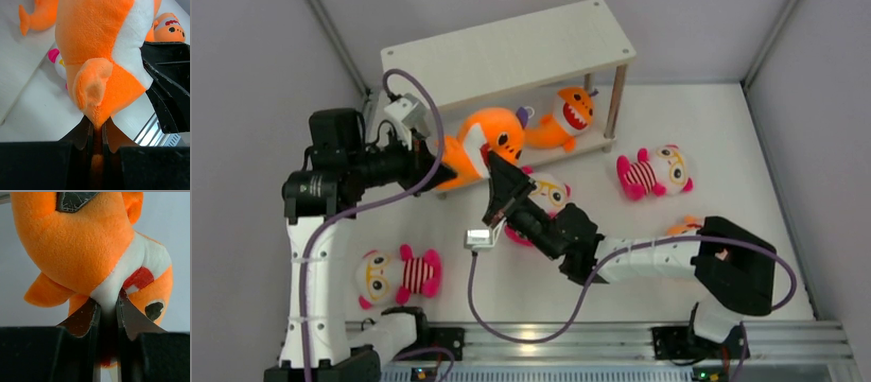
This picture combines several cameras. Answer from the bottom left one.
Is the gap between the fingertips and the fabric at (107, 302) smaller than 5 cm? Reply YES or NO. YES
